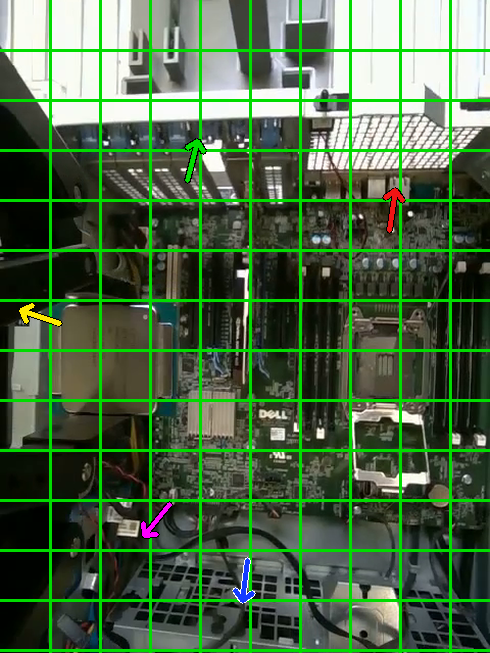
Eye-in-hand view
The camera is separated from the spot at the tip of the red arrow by 33 cm.
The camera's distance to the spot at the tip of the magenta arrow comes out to 40 cm.
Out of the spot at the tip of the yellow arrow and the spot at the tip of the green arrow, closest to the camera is the spot at the tip of the yellow arrow.
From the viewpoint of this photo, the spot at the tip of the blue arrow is 32 cm away.
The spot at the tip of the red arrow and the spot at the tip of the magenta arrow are 40 cm apart.
